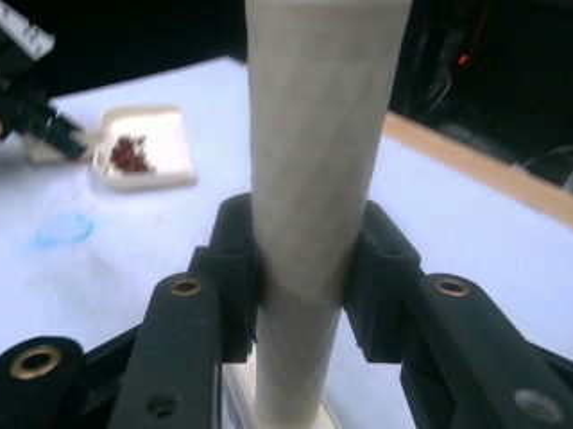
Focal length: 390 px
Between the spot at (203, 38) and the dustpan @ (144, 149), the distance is 113.3 cm.
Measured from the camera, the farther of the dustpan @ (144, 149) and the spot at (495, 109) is the spot at (495, 109).
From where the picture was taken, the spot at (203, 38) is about 142.3 cm away.
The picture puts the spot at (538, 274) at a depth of 34.5 cm.
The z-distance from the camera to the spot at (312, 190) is 7.2 cm.
